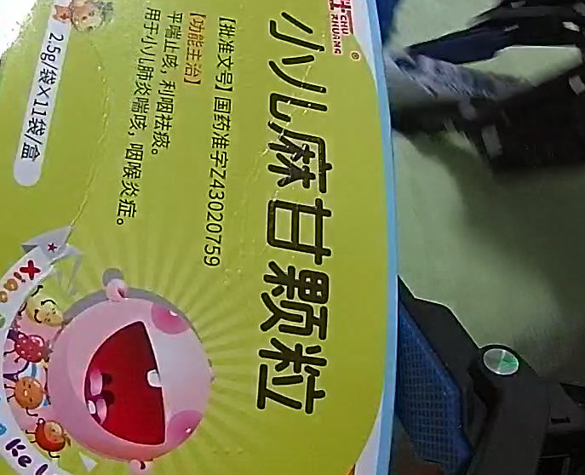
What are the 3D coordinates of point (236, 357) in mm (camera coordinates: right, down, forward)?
(-8, 18, 80)

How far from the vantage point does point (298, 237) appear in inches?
3.49

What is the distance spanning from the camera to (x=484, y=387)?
8.1cm

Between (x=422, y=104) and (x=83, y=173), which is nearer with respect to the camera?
(x=83, y=173)

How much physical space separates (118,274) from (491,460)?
6.2 cm

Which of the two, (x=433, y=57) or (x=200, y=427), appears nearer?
(x=200, y=427)

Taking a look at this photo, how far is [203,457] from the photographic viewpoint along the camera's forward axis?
73 mm

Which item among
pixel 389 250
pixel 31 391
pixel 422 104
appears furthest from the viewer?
pixel 422 104

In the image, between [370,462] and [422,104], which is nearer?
[370,462]

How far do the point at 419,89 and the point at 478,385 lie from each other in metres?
0.159

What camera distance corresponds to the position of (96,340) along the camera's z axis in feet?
0.241

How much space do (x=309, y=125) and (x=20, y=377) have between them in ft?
0.212

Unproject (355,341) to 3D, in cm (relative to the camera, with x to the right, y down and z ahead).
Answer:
(1.1, 1.7, 8.7)

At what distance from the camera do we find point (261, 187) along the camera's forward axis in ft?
0.292

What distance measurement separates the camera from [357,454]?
0.081 metres

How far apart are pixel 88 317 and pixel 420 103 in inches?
7.04

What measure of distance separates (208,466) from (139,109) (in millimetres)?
60

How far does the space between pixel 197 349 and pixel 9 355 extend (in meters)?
0.028

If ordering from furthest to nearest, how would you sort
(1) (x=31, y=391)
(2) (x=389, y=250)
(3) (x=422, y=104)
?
(3) (x=422, y=104) → (2) (x=389, y=250) → (1) (x=31, y=391)

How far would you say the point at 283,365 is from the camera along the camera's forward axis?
0.268ft

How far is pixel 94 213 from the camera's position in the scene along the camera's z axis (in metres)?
0.079

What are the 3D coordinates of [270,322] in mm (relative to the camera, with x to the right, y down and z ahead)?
(-3, 13, 83)

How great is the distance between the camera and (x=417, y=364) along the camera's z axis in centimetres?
9.0
